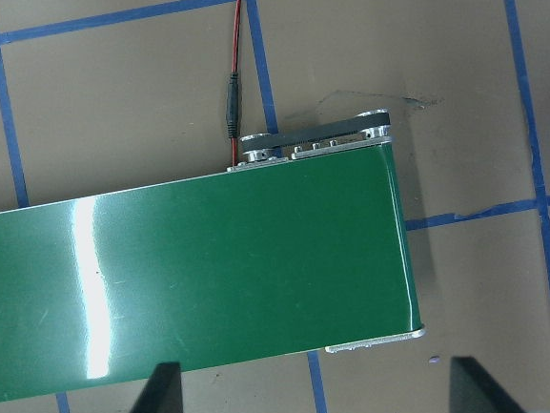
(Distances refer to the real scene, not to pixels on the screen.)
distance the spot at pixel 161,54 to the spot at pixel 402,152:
243 mm
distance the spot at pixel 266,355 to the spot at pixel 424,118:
255 mm
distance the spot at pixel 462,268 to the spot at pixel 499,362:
99 mm
